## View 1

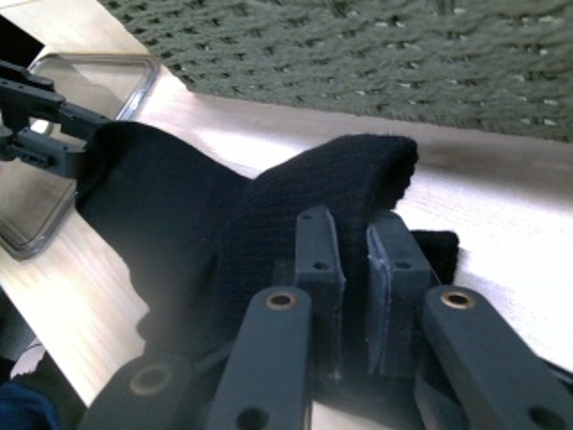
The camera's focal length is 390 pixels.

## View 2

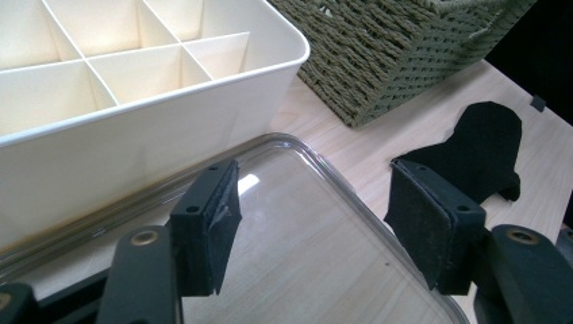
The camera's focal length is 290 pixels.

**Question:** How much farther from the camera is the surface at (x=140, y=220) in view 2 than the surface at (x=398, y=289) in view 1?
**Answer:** 9.3 cm

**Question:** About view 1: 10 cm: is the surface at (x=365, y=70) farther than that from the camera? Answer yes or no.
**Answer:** yes

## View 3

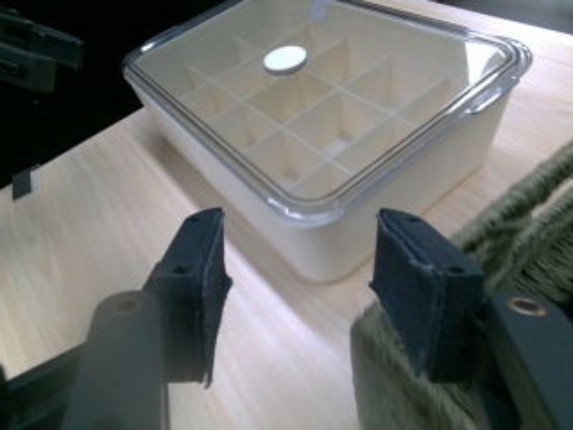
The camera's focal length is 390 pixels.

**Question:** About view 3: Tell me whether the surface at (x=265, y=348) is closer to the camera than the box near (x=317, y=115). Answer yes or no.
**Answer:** yes

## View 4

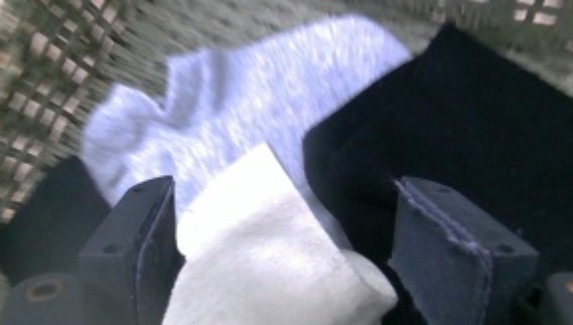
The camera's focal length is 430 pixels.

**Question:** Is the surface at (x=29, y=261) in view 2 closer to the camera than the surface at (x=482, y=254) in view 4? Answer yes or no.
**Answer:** no

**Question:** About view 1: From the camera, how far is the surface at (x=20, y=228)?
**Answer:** ~34.3 cm

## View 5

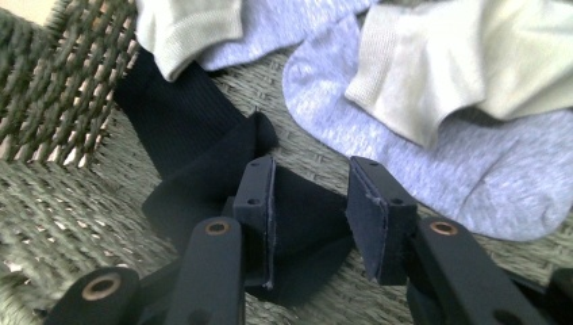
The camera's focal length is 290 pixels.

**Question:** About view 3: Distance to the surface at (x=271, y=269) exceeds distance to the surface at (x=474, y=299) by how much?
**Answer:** ~21.3 cm

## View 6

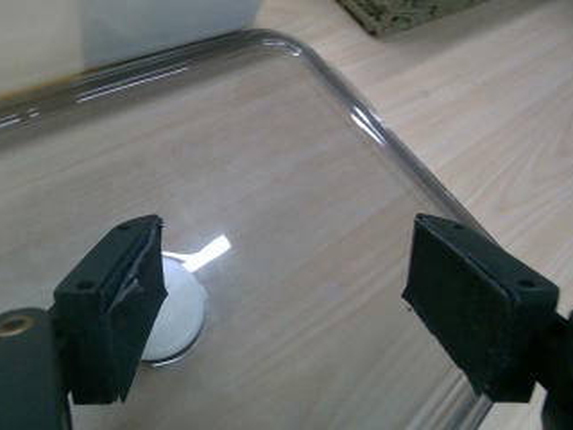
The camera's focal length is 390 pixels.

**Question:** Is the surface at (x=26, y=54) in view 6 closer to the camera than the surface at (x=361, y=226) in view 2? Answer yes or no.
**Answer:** yes

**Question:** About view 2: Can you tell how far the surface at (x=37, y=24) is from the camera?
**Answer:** ~18.5 cm

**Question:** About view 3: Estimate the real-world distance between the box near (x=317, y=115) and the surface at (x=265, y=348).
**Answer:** ~19.2 cm

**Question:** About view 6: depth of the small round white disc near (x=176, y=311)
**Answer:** ~13.0 cm

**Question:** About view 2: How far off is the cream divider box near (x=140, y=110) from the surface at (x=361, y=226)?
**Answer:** ~16.3 cm

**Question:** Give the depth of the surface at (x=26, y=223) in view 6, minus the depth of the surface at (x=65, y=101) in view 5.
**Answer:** -6.3 cm

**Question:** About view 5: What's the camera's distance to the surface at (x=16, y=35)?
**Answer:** ~15.8 cm

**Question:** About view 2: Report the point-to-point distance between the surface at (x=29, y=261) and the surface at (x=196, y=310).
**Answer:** ~8.3 cm

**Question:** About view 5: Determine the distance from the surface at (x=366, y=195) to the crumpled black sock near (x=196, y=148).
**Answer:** ~13.9 cm

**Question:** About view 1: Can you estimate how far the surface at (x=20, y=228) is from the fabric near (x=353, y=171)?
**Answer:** ~34.1 cm

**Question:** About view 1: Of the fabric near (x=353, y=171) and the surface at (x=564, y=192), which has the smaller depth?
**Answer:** the fabric near (x=353, y=171)

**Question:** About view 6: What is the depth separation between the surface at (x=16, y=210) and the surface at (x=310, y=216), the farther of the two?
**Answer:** ~4.4 cm

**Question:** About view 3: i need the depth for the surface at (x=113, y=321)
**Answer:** ~6.3 cm

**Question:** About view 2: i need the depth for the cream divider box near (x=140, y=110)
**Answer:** ~12.1 cm

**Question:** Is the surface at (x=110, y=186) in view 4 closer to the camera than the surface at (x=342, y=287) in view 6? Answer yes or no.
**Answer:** no

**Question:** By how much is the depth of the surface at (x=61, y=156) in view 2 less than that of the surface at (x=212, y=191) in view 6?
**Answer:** 4.9 cm

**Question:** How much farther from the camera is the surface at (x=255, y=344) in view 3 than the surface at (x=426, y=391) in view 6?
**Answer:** 9.6 cm

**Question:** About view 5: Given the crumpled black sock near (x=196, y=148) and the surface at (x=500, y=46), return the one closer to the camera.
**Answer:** the surface at (x=500, y=46)

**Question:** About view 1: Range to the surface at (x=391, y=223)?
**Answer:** ~9.4 cm

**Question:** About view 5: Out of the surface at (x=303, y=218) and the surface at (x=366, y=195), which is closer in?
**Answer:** the surface at (x=366, y=195)

